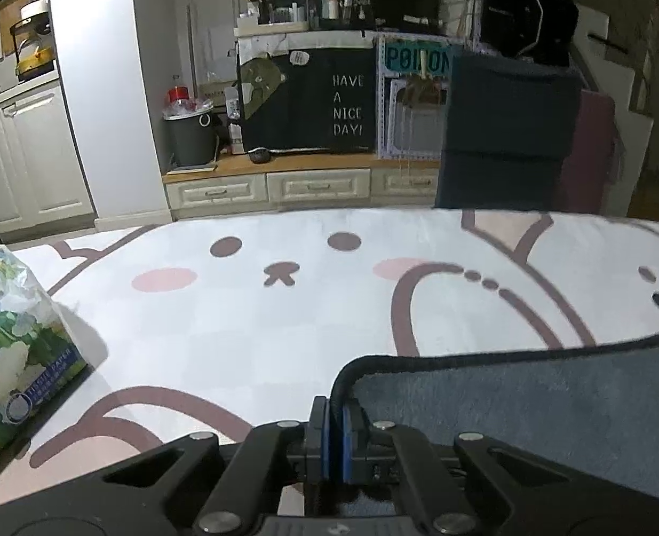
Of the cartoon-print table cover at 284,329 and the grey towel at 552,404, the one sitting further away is the cartoon-print table cover.
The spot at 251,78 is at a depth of one hundred sixty-four centimetres.
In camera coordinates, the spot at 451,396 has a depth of seventeen centimetres.
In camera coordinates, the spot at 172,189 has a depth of one hundred eighty-three centimetres.
